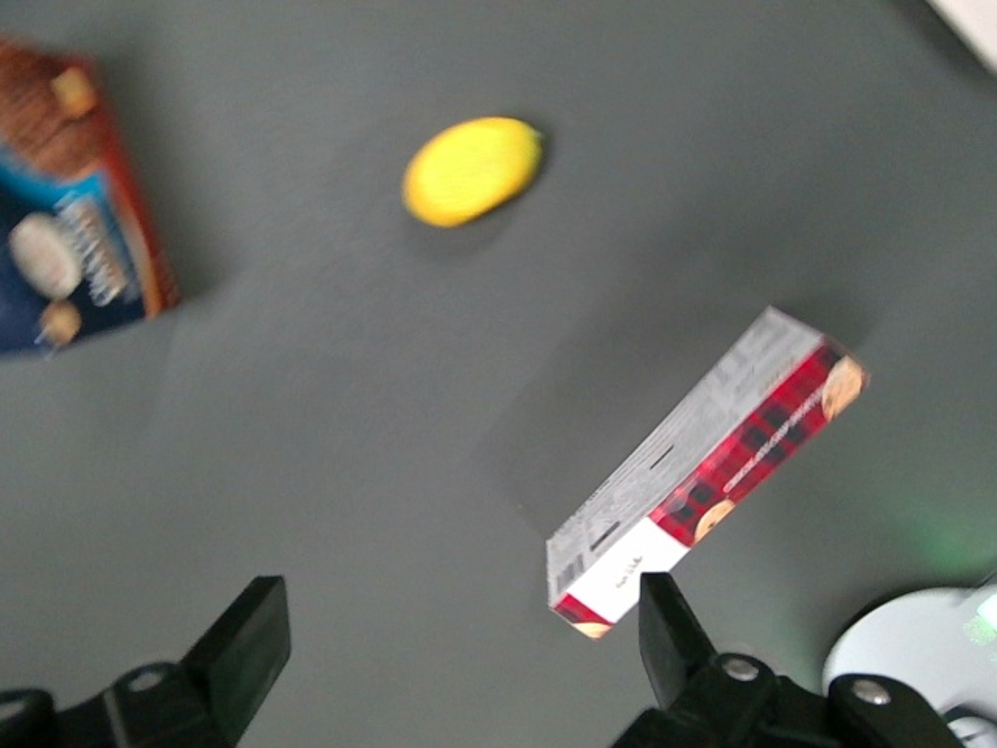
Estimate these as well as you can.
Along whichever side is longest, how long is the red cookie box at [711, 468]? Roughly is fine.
23cm end to end.
